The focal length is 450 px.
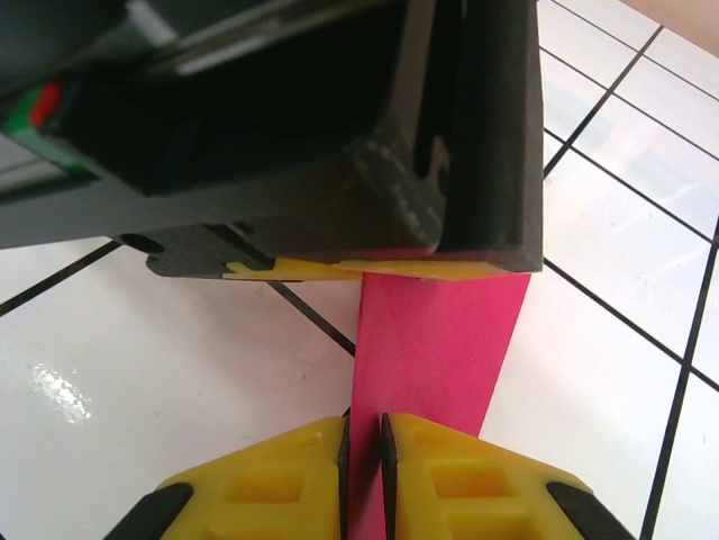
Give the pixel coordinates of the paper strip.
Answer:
[442,338]

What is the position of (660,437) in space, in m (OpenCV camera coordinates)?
(0.116, 0.062, 0.169)

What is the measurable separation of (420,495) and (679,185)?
302 millimetres

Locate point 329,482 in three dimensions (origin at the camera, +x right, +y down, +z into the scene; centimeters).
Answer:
(-0.4, 3.0, 6.5)

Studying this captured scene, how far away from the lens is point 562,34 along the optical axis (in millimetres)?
362

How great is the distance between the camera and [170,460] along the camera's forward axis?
12.3 cm

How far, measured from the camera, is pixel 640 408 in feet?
0.57

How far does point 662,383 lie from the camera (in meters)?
0.18

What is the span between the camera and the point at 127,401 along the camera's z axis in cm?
12.8

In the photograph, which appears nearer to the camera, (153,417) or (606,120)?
(153,417)

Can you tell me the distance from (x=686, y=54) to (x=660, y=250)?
0.980ft

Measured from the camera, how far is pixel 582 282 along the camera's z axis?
0.672 feet

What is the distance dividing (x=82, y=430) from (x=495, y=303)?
0.14m

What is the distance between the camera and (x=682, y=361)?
193 mm

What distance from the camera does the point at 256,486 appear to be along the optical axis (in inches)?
2.84

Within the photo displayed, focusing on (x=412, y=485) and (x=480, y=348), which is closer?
(x=412, y=485)

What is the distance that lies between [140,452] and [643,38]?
0.50m

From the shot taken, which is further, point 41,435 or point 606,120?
point 606,120
